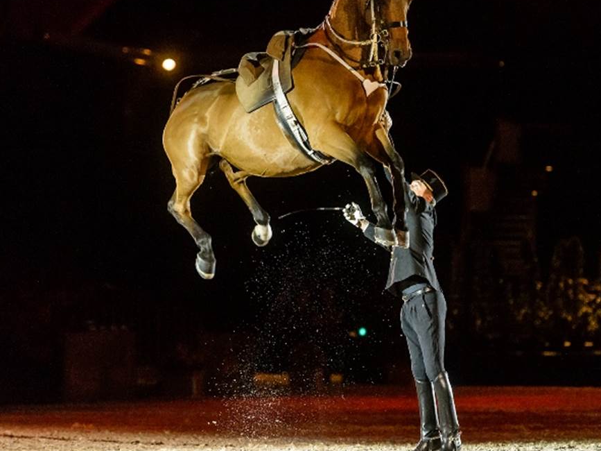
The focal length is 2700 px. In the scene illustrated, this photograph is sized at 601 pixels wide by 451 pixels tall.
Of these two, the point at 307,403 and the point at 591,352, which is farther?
the point at 591,352

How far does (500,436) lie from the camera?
24938mm

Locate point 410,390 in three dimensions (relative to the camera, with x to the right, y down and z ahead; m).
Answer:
(1.63, 2.43, 39.89)

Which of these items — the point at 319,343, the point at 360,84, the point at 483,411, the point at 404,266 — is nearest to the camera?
the point at 360,84

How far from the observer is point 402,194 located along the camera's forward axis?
1583 centimetres

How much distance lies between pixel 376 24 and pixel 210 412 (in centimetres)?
1713

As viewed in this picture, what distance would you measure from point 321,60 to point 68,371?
21.2 m

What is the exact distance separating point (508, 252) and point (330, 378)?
6.67 m

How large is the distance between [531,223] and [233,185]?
30.4 m

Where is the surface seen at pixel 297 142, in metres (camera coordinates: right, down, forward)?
(-0.02, -0.50, 16.14)

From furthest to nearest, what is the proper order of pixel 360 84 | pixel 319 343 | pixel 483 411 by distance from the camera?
pixel 319 343, pixel 483 411, pixel 360 84

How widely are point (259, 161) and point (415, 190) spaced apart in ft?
8.03

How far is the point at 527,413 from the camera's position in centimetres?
3109

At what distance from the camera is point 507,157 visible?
47.8m

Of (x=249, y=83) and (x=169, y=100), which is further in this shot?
(x=169, y=100)

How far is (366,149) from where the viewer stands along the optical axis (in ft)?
52.8

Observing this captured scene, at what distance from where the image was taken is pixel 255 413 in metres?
32.1

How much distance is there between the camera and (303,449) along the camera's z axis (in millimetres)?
22481

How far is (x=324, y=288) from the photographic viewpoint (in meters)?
39.0

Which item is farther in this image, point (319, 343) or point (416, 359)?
point (319, 343)

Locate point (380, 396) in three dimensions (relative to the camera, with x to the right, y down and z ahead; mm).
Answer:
(1100, 2356, 37207)

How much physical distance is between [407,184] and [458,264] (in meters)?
26.7

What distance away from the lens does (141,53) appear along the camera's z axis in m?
26.4
